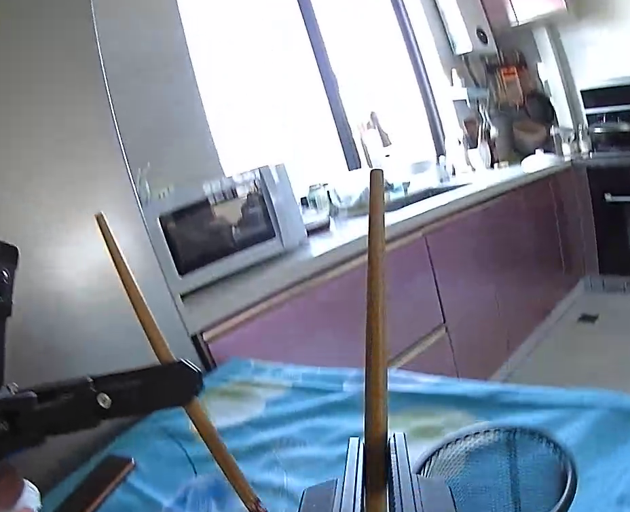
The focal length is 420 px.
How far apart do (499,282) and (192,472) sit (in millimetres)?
1385

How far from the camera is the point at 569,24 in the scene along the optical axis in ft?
6.77

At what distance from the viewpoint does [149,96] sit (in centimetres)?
130.2

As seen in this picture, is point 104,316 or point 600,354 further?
point 600,354

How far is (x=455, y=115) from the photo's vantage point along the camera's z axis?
223.0cm

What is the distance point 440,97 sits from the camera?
7.492 ft

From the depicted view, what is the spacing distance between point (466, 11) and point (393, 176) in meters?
1.33

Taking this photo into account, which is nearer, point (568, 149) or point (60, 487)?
point (60, 487)

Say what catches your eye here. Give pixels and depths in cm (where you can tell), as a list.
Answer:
- black mesh holder (505, 476)
- phone (92, 491): 42.2 cm

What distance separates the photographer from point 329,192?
1.72 meters

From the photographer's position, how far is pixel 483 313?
1.42 metres

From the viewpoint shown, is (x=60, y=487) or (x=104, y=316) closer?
(x=60, y=487)

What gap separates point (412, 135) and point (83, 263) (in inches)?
80.23

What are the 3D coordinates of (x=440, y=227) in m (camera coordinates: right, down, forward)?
(0.388, -0.099, 1.274)

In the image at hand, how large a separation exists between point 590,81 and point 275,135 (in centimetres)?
195.6

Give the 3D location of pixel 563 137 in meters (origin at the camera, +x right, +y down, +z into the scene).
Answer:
(1.491, -0.827, 2.218)

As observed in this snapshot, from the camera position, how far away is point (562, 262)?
6.221ft

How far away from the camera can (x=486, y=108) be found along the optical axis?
2.30m
